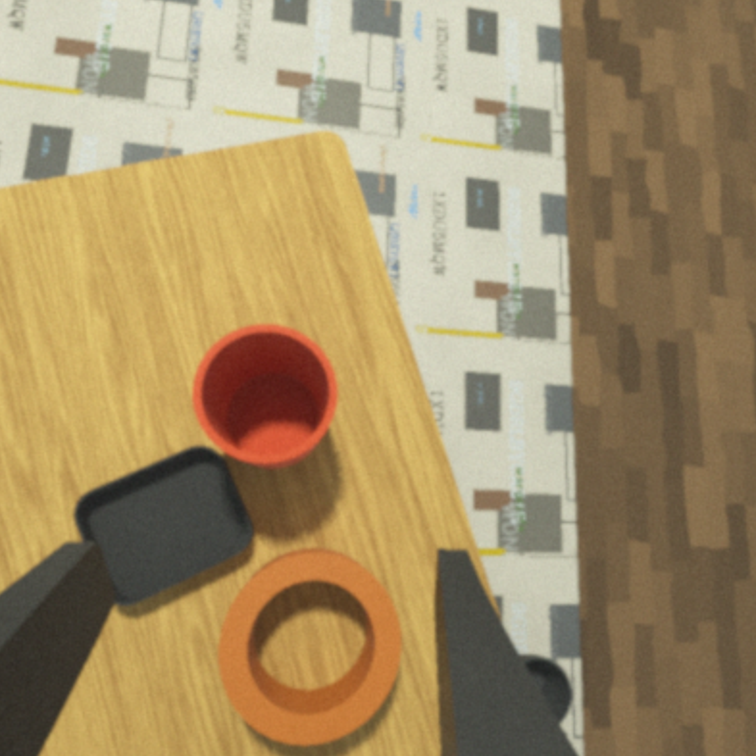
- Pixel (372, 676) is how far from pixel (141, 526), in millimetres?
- 180 mm.
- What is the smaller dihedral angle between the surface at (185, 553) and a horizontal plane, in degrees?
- 0°.
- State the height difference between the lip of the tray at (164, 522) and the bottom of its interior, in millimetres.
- 19 mm.
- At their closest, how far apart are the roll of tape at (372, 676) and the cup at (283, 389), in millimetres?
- 56 mm.
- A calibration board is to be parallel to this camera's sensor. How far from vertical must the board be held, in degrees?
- 75°.
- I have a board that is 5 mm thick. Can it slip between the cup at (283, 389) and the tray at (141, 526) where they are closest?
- Yes.
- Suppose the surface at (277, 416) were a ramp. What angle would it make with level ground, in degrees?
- 0°.
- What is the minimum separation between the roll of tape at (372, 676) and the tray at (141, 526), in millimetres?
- 16 mm.
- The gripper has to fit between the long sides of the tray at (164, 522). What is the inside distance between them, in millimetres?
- 74 mm.
